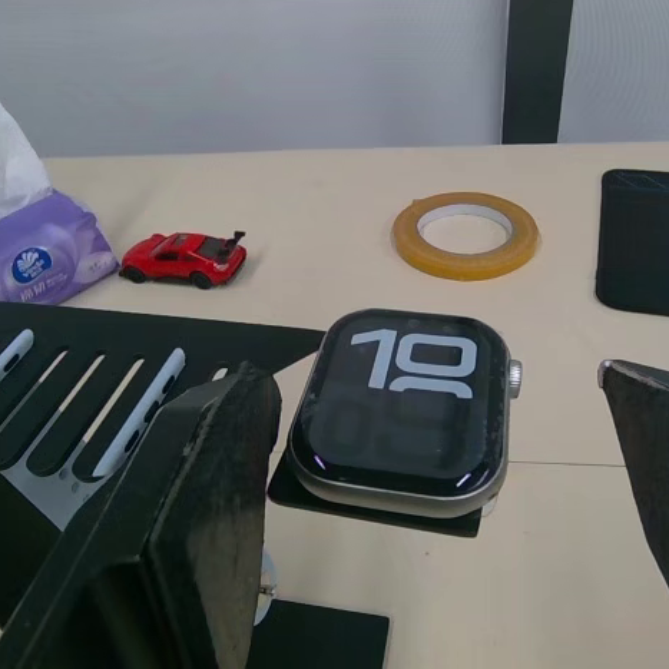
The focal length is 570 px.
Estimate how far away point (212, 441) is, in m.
0.071
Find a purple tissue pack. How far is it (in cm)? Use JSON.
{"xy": [45, 252], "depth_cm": 40.5}
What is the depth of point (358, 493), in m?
0.099
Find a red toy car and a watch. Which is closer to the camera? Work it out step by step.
Red toy car: at (207, 261), depth ≈ 42.1 cm
Watch: at (400, 421), depth ≈ 9.3 cm
Compare the depths: 9.3 < 42.1
Answer: watch
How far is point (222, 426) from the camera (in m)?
0.076
